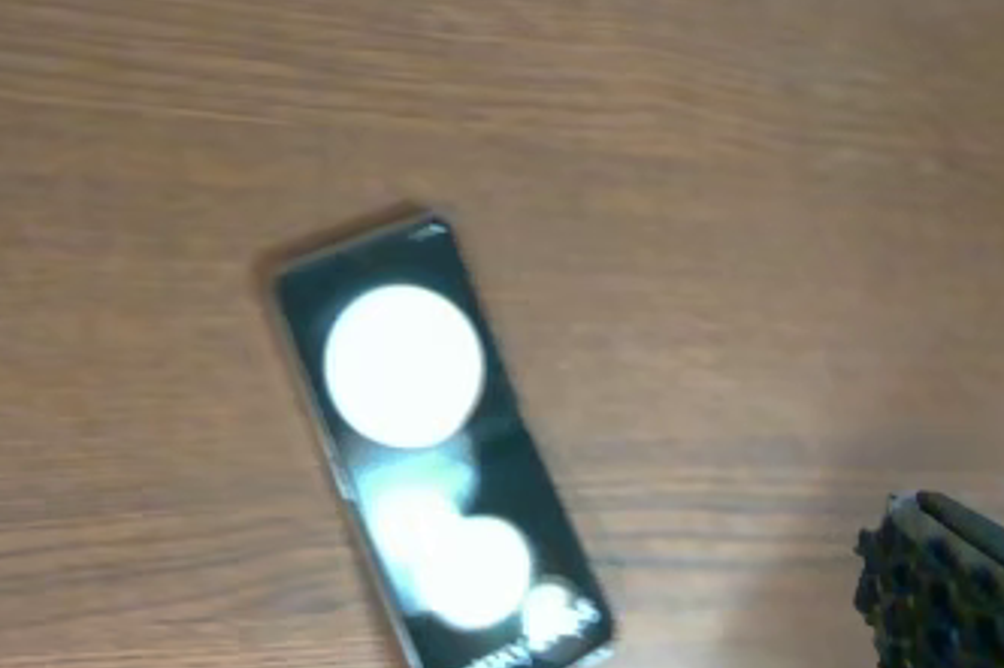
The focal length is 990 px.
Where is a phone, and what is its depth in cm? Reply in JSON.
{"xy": [497, 606], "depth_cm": 33.3}
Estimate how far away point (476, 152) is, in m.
0.382
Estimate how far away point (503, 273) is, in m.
0.375
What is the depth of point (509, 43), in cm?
39.7
